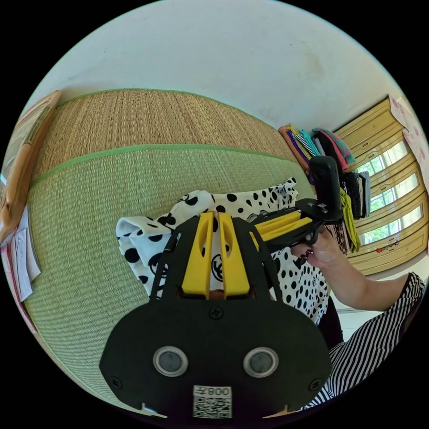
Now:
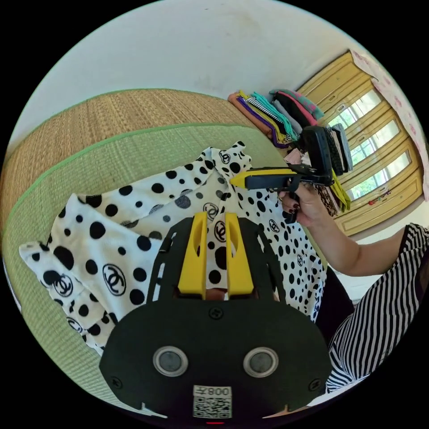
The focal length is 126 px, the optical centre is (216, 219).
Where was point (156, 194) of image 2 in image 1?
[247, 207]
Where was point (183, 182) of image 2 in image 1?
[261, 202]
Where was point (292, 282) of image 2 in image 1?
[306, 296]
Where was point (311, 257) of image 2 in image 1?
[320, 282]
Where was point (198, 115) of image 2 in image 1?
[263, 145]
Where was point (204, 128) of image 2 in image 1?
[268, 159]
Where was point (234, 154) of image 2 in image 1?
[289, 188]
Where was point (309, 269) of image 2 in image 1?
[317, 290]
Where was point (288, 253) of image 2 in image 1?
[308, 273]
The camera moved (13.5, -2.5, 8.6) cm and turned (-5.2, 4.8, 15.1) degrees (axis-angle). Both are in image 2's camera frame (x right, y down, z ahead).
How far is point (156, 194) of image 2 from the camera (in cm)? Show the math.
Match in image 1: (247, 207)
Lens distortion: too large to triangulate
Depth ≈ 19.2 cm
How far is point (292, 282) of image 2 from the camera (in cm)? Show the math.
Match in image 1: (306, 296)
Lens distortion: too large to triangulate
Depth ≈ 29.2 cm
